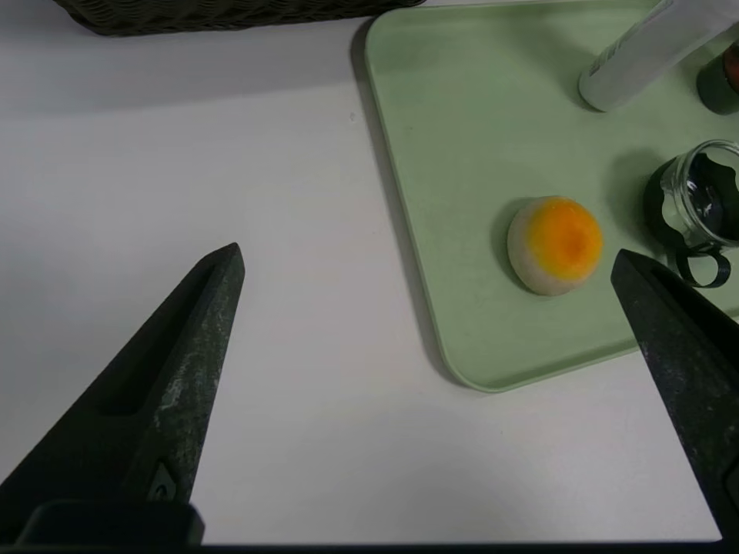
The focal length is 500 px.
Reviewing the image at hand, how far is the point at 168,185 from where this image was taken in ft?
0.986

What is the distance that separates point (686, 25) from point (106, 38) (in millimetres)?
349

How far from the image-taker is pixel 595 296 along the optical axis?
34.1 cm

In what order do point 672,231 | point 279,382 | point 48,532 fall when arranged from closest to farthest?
point 48,532
point 279,382
point 672,231

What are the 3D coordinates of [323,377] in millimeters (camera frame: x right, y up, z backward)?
(-27, -60, -297)

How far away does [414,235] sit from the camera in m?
0.314

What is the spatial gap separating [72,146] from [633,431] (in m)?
0.399

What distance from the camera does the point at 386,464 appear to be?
0.966 ft

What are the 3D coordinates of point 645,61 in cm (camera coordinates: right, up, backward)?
(18.1, 14.1, -31.6)

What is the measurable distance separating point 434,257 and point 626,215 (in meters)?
0.156

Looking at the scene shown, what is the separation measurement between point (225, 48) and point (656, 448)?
0.394m

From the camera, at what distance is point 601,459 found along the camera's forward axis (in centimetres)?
32.2

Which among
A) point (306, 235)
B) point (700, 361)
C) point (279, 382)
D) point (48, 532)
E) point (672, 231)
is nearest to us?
point (48, 532)

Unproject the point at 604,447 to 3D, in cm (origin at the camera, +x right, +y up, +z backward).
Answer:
(15.8, -11.4, -32.4)

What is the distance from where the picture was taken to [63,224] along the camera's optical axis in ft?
0.935

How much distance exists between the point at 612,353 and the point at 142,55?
362 mm

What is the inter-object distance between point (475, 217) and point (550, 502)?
191mm

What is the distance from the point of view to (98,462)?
6.9 centimetres

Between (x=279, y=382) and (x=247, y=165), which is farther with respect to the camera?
(x=247, y=165)

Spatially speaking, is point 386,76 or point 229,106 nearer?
point 229,106

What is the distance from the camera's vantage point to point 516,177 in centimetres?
34.7

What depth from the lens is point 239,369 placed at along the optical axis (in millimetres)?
288

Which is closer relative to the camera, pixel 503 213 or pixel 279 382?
pixel 279 382
